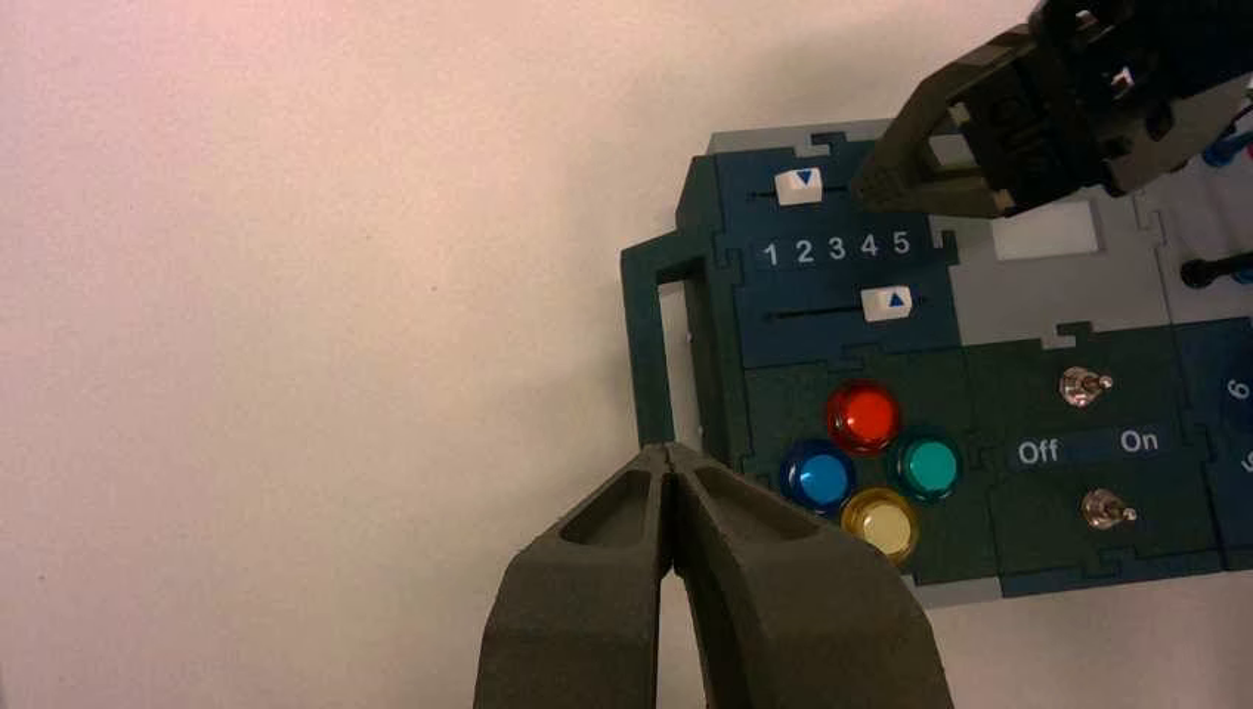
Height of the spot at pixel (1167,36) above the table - 218 mm
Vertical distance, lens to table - 365 mm
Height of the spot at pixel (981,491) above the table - 88 mm
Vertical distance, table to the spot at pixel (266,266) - 0 mm
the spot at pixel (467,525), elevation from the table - 0 mm
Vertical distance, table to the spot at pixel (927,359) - 88 mm
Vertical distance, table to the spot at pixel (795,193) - 98 mm
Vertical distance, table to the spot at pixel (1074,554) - 88 mm
